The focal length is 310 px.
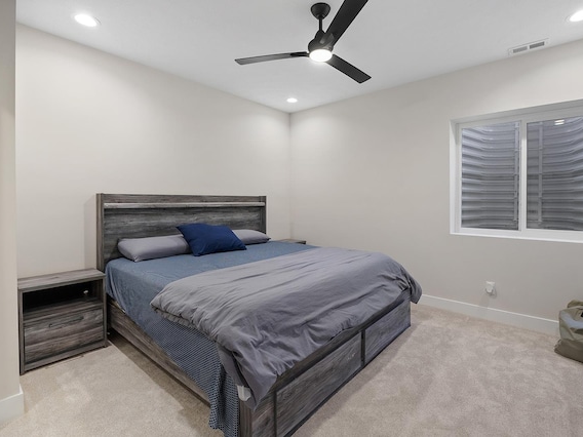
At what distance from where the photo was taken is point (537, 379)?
2.11 metres

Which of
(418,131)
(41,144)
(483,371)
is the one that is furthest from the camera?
(418,131)

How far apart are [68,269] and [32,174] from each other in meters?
0.86

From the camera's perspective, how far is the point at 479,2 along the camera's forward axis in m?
2.18

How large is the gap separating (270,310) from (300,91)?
10.4 ft

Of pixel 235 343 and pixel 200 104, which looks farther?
pixel 200 104

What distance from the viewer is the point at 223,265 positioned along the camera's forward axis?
2642mm

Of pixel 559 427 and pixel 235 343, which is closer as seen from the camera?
pixel 235 343

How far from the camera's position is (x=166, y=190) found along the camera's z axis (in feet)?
11.5

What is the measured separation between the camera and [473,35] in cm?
260

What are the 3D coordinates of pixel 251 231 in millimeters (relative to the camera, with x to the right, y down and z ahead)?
(-502, 164, 3978)

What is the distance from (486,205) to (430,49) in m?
1.80

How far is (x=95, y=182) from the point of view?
9.83 feet

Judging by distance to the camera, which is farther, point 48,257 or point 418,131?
point 418,131

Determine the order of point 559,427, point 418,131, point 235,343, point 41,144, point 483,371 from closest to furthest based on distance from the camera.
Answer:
point 235,343 < point 559,427 < point 483,371 < point 41,144 < point 418,131

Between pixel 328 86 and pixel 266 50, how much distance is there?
1117mm

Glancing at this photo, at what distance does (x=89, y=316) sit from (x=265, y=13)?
277cm

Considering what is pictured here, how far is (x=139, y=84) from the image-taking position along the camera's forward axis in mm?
3261

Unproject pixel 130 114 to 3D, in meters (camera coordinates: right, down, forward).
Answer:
(-1.64, -1.07, 3.22)

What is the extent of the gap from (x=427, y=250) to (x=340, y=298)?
2029mm

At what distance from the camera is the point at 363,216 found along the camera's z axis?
13.5 feet

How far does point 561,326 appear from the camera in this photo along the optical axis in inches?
97.3

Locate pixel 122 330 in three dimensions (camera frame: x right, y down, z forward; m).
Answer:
(-1.40, 0.93, 2.61)
